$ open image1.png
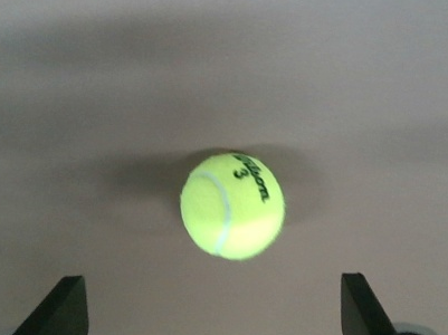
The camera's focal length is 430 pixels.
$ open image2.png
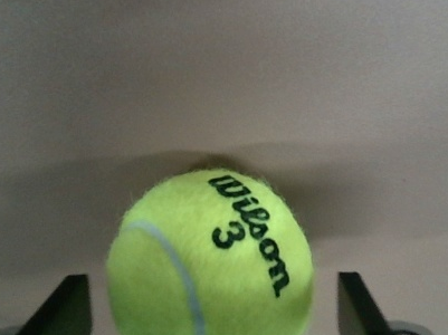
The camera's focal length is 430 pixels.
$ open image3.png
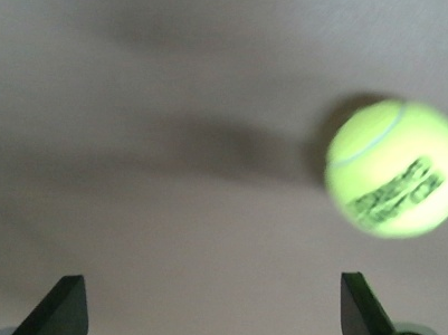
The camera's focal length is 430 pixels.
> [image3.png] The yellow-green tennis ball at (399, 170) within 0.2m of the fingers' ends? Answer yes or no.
yes
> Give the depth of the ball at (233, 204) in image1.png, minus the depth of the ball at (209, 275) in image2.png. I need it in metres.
0.139
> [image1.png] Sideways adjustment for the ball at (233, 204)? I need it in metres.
right 0.007
